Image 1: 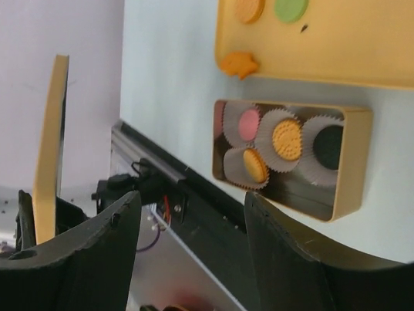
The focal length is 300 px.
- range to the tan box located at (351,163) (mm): 290
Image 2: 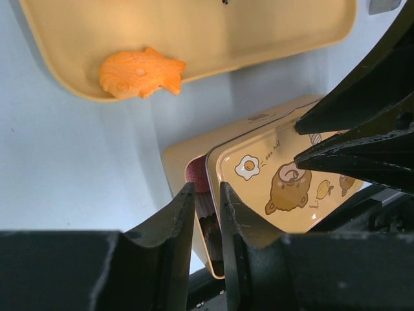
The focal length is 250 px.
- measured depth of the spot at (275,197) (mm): 210
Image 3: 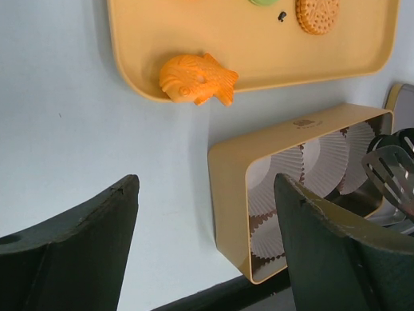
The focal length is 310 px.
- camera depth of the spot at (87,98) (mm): 197
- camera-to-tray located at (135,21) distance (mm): 197
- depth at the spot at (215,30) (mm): 228
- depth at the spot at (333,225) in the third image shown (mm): 84
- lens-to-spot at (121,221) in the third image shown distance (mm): 123
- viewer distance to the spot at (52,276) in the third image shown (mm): 71
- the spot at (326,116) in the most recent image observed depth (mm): 297
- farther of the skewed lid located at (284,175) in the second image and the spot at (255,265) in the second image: skewed lid located at (284,175) in the second image
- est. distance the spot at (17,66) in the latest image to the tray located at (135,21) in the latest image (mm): 75
